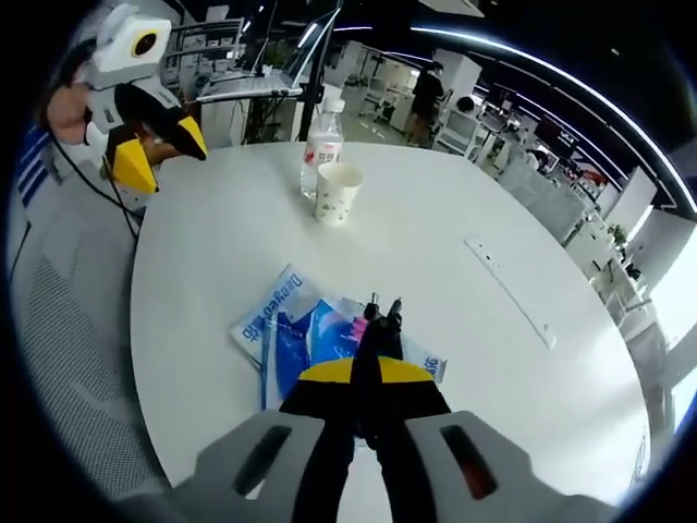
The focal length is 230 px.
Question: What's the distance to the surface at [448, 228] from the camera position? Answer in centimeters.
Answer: Estimated at 45.7 centimeters.

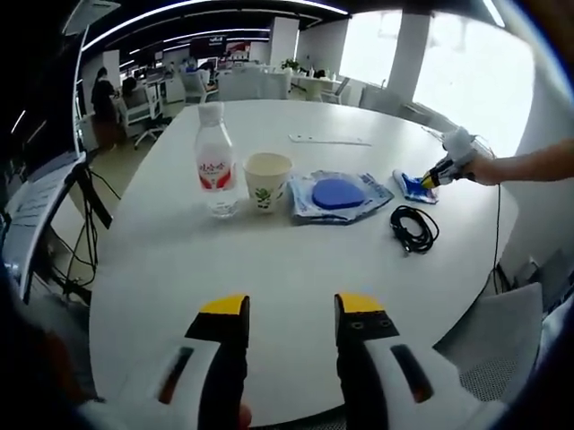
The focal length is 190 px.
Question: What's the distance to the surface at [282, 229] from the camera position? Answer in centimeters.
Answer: Estimated at 29.2 centimeters.

